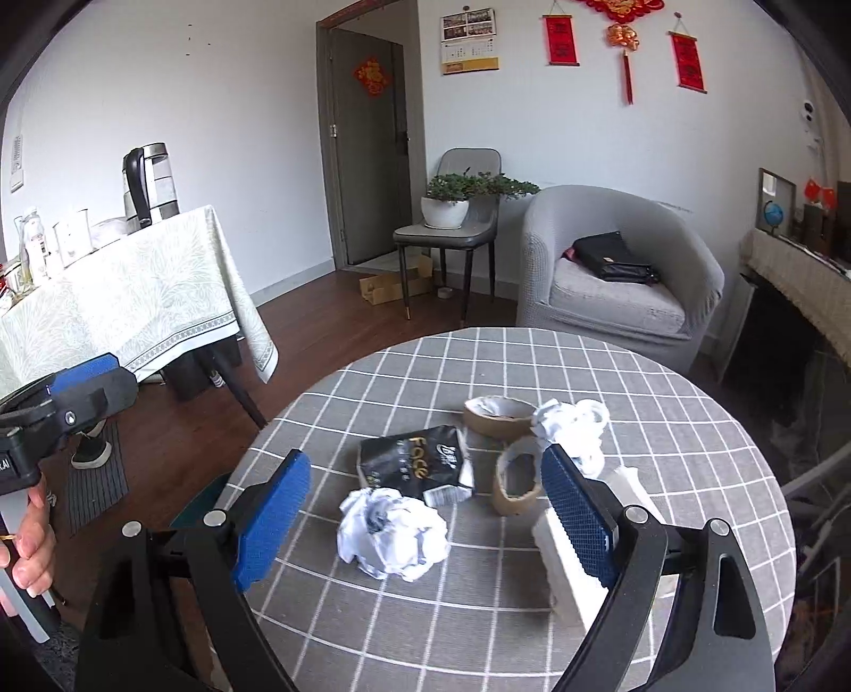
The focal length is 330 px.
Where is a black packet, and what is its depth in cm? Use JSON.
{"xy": [415, 463], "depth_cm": 21.5}
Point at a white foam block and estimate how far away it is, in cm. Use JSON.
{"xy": [559, 564], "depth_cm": 13.1}
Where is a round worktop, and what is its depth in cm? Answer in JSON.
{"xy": [691, 479], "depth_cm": 18.6}
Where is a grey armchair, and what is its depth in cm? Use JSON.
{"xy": [611, 302], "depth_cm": 88.8}
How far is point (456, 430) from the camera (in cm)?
23.2
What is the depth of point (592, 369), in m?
0.32
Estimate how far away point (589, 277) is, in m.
1.02
